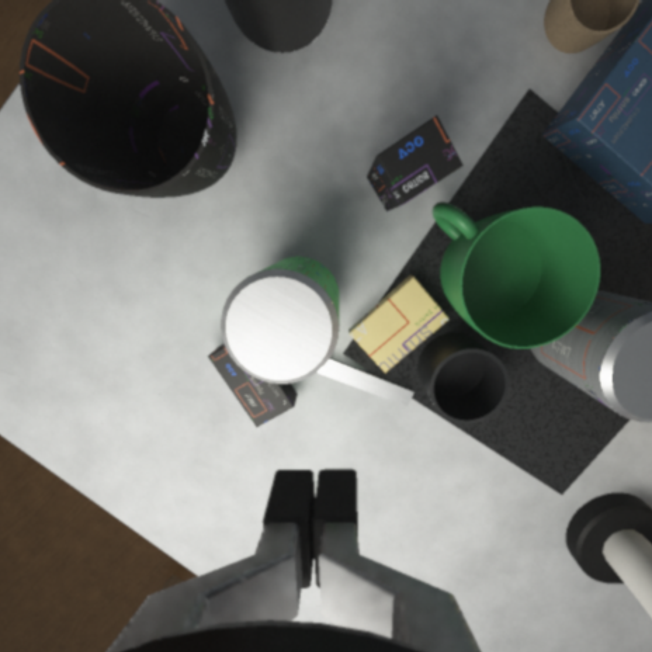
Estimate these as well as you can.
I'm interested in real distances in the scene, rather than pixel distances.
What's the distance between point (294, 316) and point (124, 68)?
192 millimetres
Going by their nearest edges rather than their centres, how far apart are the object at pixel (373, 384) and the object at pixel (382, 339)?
10 millimetres
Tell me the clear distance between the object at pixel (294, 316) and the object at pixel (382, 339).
16 millimetres
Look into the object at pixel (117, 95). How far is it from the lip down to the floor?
112 millimetres
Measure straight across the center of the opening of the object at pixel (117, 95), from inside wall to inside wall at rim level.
89 millimetres
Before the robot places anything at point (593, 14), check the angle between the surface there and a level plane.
0 degrees
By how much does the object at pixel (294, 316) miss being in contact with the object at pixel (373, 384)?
13 millimetres
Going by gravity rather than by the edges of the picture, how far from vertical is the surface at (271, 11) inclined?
0 degrees
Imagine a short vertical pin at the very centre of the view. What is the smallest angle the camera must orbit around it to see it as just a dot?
13 degrees
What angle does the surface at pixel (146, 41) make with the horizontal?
84 degrees
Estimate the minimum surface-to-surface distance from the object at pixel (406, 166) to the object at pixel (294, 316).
65 millimetres
